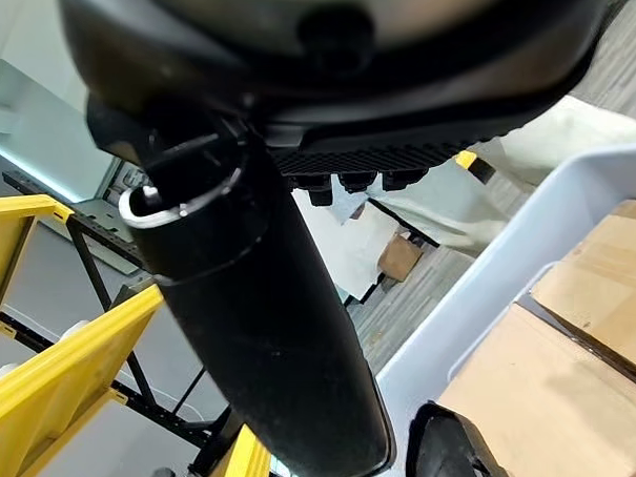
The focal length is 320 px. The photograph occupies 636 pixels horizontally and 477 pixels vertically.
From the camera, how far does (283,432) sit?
7.7 cm

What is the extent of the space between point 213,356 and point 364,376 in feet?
0.13

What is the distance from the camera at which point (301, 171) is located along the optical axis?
0.274ft

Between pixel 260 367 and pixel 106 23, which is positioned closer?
pixel 106 23

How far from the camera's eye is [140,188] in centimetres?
6.1

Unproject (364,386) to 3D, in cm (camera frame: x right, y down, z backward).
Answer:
(1.2, 3.9, -8.2)

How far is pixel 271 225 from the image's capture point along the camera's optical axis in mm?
62

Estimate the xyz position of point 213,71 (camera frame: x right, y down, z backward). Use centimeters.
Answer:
(-1.6, -2.6, -5.0)

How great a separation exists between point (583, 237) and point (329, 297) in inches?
20.63

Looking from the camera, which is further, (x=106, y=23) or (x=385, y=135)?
(x=385, y=135)

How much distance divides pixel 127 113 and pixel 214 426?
0.90 meters

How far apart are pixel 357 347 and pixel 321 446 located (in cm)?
2.7

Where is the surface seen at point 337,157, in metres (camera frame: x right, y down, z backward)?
(0.005, -0.019, -0.076)

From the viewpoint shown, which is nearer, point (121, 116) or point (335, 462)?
point (121, 116)

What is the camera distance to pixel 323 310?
0.07 meters

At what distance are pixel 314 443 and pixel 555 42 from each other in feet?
0.32

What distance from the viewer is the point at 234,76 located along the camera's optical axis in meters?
0.05

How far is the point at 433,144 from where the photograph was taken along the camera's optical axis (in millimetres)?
72

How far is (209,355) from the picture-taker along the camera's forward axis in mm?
67

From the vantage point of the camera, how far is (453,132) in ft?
0.22
